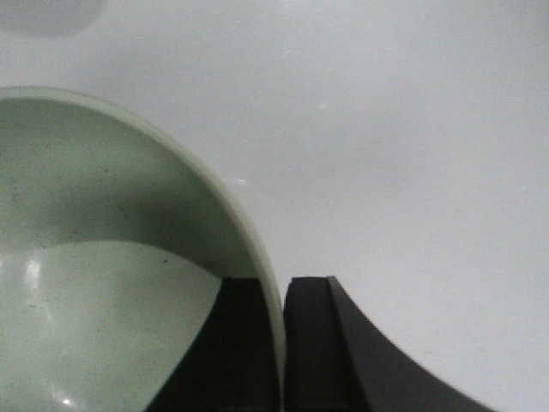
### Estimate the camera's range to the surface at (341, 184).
24.3cm

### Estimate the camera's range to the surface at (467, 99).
24.2cm

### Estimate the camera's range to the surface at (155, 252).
16.0cm

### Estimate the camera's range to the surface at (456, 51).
24.4cm

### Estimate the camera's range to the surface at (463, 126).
24.1cm

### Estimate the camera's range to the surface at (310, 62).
24.7cm

